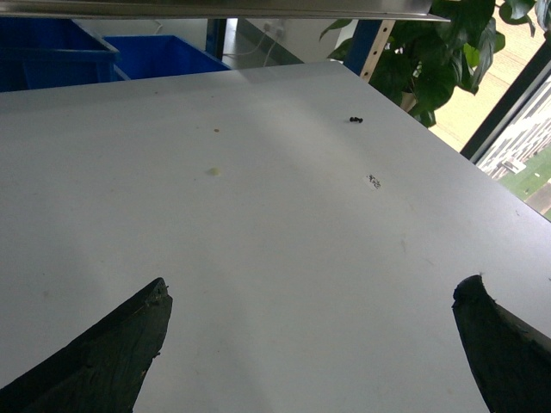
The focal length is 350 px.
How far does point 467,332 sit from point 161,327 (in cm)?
8.6

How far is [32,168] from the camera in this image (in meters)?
0.261

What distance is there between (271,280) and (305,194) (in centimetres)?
10.0

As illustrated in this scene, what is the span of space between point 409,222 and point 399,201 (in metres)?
0.028

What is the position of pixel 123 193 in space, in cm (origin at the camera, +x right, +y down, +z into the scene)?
(-12.2, -1.4, 26.4)

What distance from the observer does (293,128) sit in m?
0.384

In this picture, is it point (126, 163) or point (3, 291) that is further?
point (126, 163)

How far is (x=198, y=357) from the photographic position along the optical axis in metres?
0.192

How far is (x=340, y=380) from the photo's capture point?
0.204 m

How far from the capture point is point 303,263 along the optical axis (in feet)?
0.840

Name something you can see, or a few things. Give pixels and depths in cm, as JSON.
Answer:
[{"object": "plant", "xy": [448, 52], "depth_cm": 105.7}]

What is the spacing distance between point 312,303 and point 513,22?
52.66 inches

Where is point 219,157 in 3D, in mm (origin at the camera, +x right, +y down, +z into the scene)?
(-57, -50, 319)

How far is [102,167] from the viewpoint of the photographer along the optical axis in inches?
10.92

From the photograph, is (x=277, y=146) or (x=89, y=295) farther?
(x=277, y=146)

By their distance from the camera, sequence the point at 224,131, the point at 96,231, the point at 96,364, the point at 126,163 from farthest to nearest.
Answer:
the point at 224,131, the point at 126,163, the point at 96,231, the point at 96,364

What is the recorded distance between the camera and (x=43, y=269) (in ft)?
0.684

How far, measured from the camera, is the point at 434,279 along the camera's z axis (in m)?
0.279
